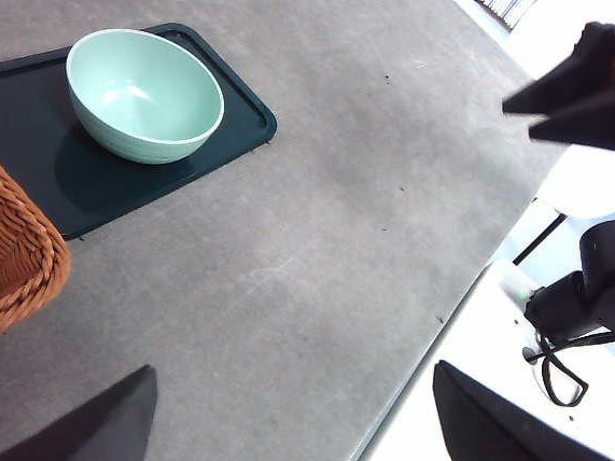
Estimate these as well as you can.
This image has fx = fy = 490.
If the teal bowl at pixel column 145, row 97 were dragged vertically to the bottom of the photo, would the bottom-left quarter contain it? Yes.
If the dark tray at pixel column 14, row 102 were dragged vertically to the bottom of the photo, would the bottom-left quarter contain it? Yes.
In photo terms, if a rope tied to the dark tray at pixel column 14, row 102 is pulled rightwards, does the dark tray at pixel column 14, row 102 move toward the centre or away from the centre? Toward the centre.
